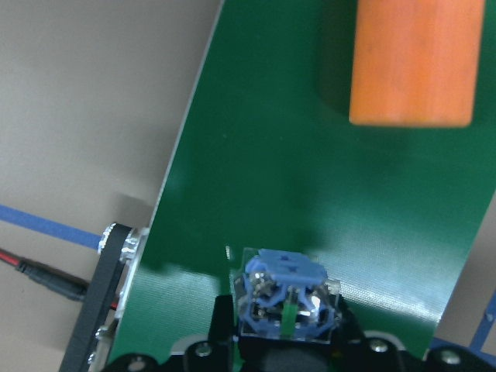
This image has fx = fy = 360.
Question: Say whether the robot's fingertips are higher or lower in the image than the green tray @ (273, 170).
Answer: Lower.

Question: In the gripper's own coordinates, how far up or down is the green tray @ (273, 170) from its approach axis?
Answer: 6.4 centimeters up.

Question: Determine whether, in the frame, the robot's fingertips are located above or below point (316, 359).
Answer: Above.

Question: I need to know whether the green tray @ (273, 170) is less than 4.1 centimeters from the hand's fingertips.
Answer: Nope.

